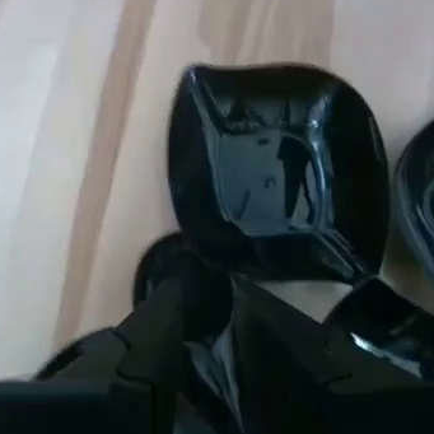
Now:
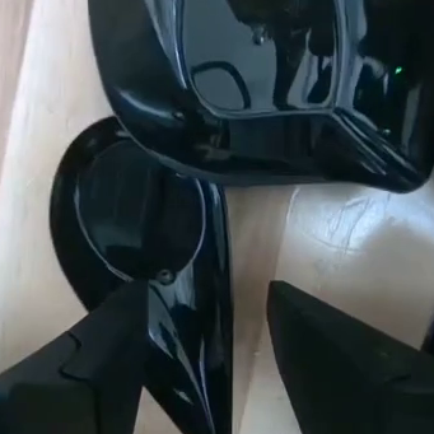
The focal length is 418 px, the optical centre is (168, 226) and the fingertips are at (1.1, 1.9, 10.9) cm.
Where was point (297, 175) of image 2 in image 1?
[295, 274]
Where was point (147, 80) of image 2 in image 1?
[203, 208]
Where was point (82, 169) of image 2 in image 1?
[154, 269]
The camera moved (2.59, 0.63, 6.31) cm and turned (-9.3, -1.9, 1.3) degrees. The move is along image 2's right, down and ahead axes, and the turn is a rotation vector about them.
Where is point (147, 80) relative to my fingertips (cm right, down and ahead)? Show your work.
Match in image 1: (203, 208)
Lens distortion: small
Corrected for the turn = (203, 208) rotated by (9.3, 1.9, -1.3) degrees = (217, 138)
Parallax in x = 217 - 147 = 70 px
Pixels from centre = 217 - 168 = 49 px
Depth = (focal length * move right - pixels from centre * move ahead) / parallax = (418 * 2.59 - 49 * 6.31) / 70 = (1082.62 - 309.19) / 70 = 773.43 / 70 = 11.0 cm
Right of the camera = (x - centre x) * depth / focal length = (147 - 168) * 11.0 / 418 = -0.6 cm
Down from the camera = (y - centre y) * depth / focal length = (80 - 226) * 11.0 / 418 = -3.8 cm
From the fingertips = (right, down, depth) - fingertips = (-0.6, -3.8, 11.0) - (1.1, 1.9, 10.9) = (-1.7, -5.7, 0.1) cm
Between the fingers? no
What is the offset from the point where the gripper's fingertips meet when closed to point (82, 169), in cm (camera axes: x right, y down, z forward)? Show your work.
Match in image 1: (154, 269)
Lens distortion: small
Corrected for the turn = (154, 269) rotated by (9.3, 1.9, -1.3) degrees = (168, 201)
Parallax in x = 168 - 82 = 86 px
Pixels from centre = 168 - 168 = 0 px
Depth = (focal length * move right - pixels from centre * move ahead) / parallax = (418 * 2.59 - 0 * 6.31) / 86 = (1082.62 - 0) / 86 = 1082.62 / 86 = 12.6 cm
Right of the camera = (x - centre x) * depth / focal length = (82 - 168) * 12.6 / 418 = -2.6 cm
Down from the camera = (y - centre y) * depth / focal length = (169 - 226) * 12.6 / 418 = -1.7 cm
From the fingertips = (right, down, depth) - fingertips = (-2.6, -1.7, 12.6) - (1.1, 1.9, 10.9) = (-3.7, -3.6, 1.7) cm
Between the fingers? no
